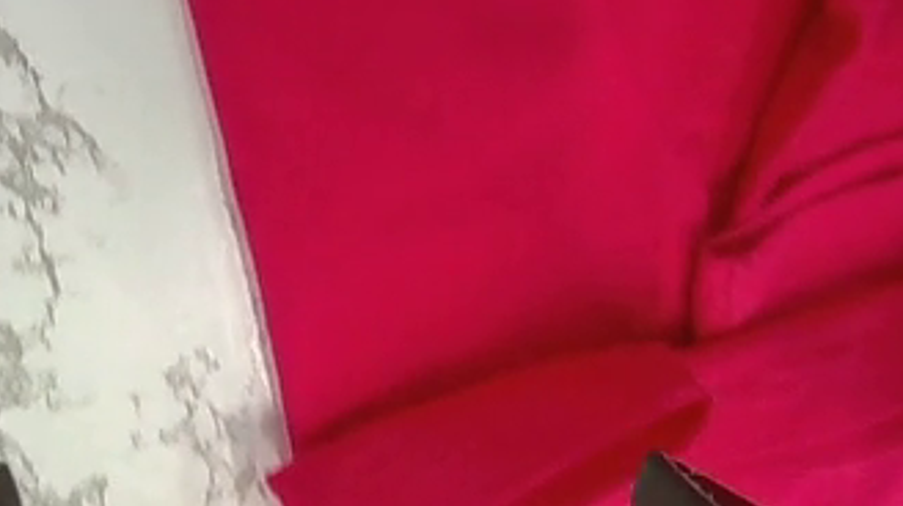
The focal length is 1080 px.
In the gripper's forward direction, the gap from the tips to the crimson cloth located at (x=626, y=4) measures 12.5 cm.
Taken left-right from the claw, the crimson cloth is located 6.6 cm to the right.
